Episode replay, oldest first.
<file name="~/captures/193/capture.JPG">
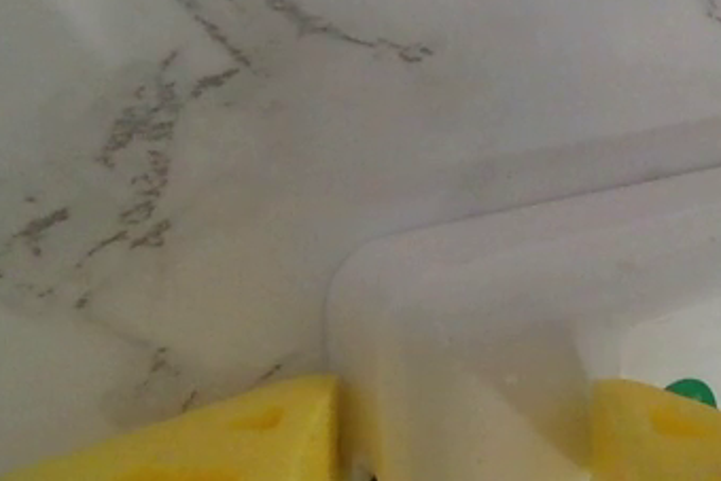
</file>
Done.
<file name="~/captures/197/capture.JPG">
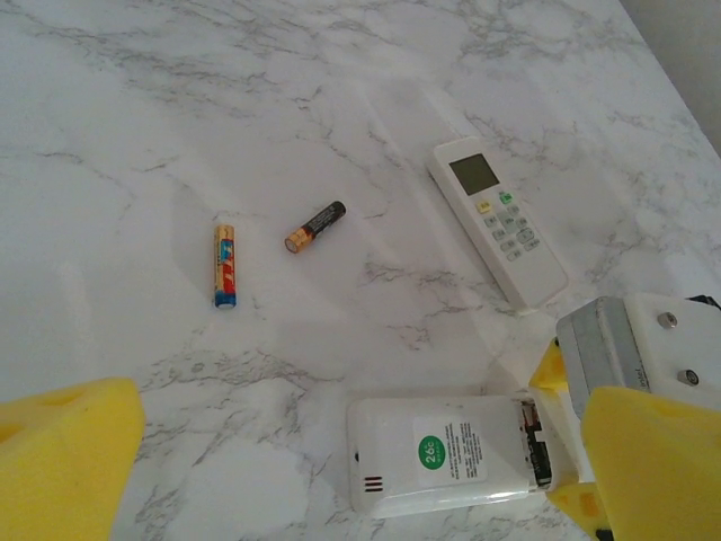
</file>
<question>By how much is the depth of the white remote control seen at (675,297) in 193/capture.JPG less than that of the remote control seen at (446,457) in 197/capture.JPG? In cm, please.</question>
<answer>12.1 cm</answer>
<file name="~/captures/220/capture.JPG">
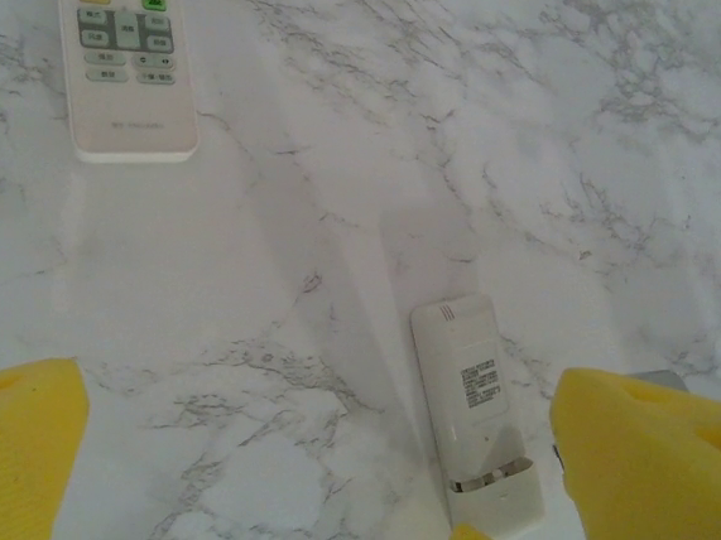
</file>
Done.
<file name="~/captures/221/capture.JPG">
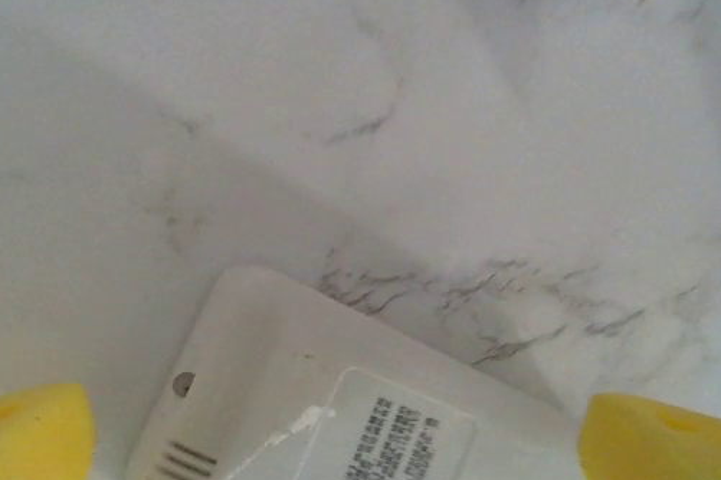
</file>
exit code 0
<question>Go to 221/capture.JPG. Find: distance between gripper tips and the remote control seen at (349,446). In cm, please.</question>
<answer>2.4 cm</answer>
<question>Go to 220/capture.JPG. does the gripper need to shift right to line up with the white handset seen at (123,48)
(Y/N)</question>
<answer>N</answer>
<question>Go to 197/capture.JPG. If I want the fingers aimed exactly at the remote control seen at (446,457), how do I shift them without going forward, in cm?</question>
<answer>Right: 4.1 cm; down: 11.5 cm</answer>
